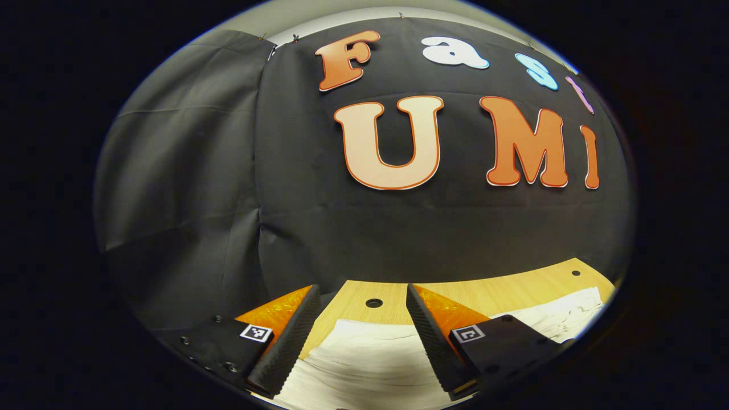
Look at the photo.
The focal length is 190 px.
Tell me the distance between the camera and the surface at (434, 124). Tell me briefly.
Looks like 0.450 m.
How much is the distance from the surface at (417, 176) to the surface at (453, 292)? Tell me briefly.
~0.414 m
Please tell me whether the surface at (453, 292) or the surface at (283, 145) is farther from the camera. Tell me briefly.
The surface at (283, 145), it's more distant.
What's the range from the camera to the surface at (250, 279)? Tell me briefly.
I'd estimate 0.510 m.
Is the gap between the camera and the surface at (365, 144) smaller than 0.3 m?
no
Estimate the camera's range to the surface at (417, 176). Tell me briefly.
Depth: 0.494 m.
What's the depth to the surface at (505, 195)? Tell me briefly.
Around 0.427 m.
